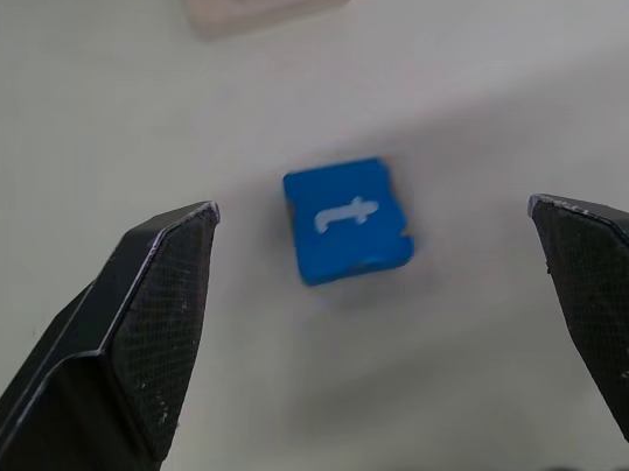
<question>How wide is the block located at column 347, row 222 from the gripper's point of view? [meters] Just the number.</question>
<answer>0.030</answer>
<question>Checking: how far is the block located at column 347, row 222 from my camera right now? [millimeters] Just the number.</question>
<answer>122</answer>
